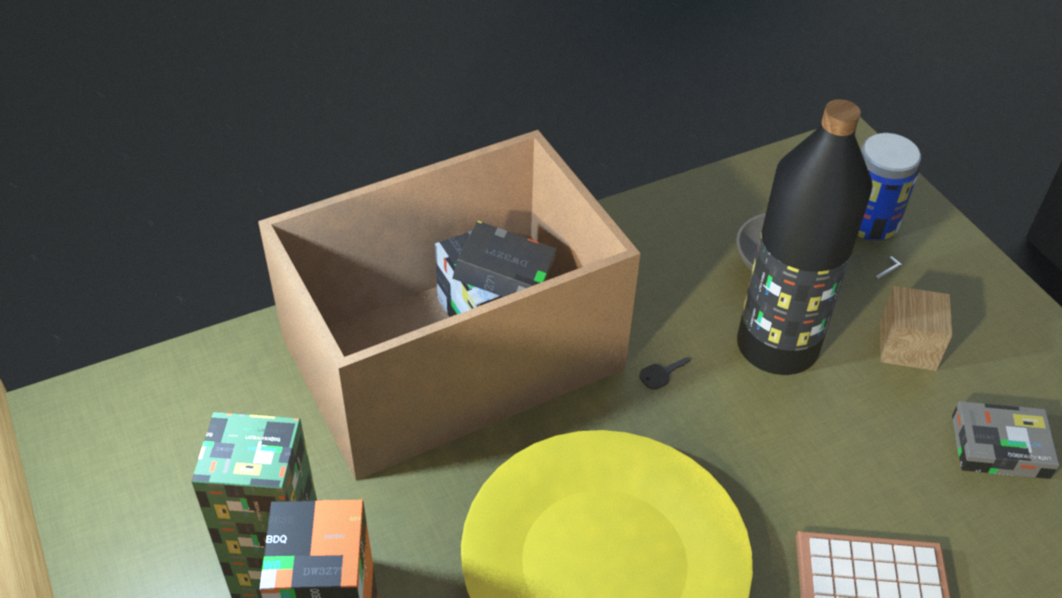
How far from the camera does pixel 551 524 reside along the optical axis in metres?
1.077

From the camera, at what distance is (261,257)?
2.246 meters

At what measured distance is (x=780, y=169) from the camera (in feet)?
3.484

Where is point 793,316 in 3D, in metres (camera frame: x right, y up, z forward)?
(0.257, -0.017, 1.141)

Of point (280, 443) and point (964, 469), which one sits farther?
point (964, 469)

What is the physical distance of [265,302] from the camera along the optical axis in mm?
2168

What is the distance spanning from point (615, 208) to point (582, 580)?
0.492m

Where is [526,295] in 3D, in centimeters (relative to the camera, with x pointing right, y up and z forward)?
(-0.4, 0.3, 104.4)

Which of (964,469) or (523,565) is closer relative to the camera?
(523,565)

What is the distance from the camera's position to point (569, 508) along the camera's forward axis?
1088 mm

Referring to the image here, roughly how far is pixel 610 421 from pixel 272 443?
388 millimetres

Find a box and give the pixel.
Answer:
[502,261]

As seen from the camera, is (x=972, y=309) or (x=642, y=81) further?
(x=642, y=81)

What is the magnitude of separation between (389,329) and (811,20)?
1.932m

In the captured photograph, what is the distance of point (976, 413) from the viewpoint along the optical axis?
1147 mm

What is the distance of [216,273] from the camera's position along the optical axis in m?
2.214

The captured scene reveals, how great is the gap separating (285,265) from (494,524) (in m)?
0.303

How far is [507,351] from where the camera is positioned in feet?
3.561

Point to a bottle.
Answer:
(805, 245)
